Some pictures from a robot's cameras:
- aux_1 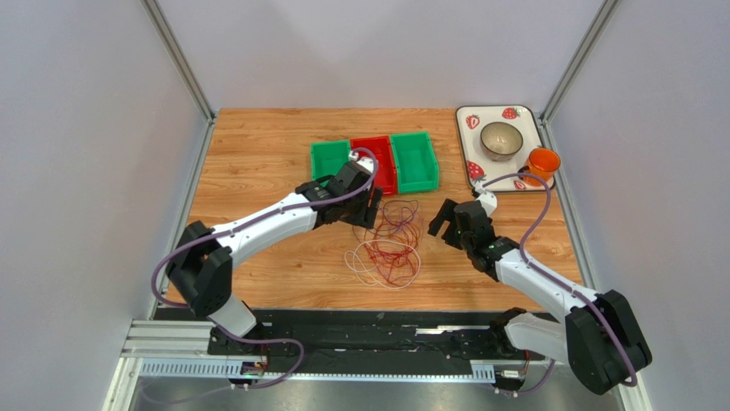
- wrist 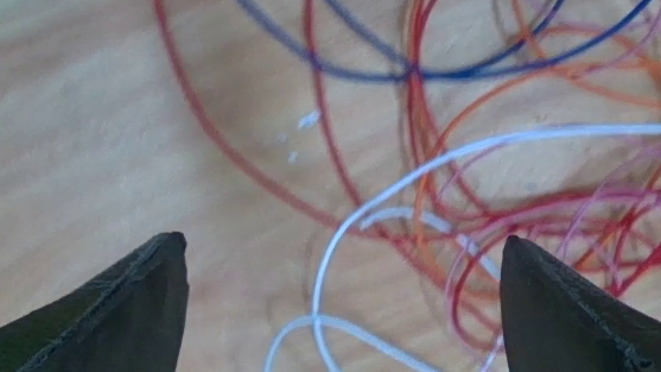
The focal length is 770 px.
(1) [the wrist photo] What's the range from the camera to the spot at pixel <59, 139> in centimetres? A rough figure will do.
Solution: 25 centimeters.
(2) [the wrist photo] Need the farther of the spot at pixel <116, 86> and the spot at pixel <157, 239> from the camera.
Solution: The spot at pixel <116, 86>.
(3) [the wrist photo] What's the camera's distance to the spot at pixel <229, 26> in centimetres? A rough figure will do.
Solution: 24 centimeters.
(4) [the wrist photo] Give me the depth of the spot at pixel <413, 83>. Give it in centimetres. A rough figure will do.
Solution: 25 centimeters.
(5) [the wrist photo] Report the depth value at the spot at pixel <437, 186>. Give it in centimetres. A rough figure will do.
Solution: 26 centimeters.
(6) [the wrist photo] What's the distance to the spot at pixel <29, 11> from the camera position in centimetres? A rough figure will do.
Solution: 24 centimeters.
